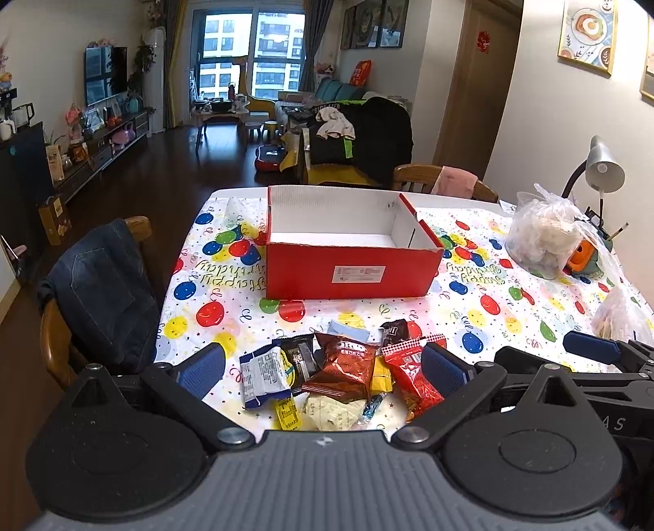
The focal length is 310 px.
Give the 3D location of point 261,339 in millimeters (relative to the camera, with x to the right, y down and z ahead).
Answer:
(-88, 95, 423)

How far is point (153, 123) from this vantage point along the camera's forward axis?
3.749 metres

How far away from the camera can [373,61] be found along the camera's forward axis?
2.664m

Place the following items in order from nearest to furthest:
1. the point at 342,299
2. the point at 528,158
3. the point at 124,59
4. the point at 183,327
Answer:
the point at 183,327
the point at 342,299
the point at 528,158
the point at 124,59

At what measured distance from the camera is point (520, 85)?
1.052 m

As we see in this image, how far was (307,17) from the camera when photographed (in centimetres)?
352.5

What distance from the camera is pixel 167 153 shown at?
314.8cm

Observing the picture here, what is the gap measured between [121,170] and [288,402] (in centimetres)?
345.7

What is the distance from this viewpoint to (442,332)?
47.0 cm

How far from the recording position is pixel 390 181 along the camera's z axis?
2294 millimetres

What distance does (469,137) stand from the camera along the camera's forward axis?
2358mm

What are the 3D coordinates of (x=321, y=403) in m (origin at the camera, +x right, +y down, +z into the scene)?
(-0.002, 0.144, 0.313)

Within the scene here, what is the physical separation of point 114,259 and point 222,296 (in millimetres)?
290

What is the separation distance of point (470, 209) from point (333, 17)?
462.2 centimetres

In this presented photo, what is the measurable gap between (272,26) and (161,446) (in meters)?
5.447

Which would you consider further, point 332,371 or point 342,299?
point 342,299

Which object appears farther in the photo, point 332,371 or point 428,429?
point 332,371

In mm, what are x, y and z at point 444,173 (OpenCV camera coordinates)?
(479, -389, 1100)

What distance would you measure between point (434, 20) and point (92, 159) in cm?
324.3

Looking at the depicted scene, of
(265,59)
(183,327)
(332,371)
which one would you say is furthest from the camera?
(265,59)

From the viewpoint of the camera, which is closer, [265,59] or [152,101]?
[152,101]

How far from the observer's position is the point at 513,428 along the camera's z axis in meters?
0.054

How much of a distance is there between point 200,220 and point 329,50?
469.2 centimetres
